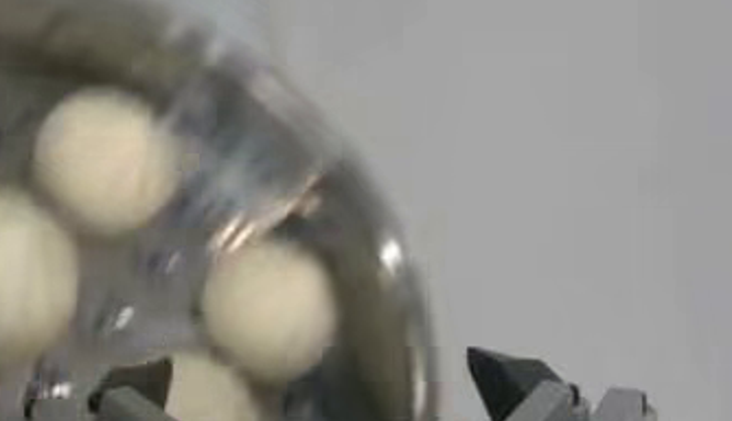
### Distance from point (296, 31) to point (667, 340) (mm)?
Approx. 514 mm.

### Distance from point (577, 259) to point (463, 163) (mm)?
Approx. 132 mm.

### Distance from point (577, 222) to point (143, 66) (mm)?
Approx. 323 mm.

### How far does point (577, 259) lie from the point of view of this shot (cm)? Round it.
Approx. 53 cm.

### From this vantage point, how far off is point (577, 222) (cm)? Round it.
Approx. 54 cm.

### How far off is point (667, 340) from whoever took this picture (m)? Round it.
Approx. 0.48 m.

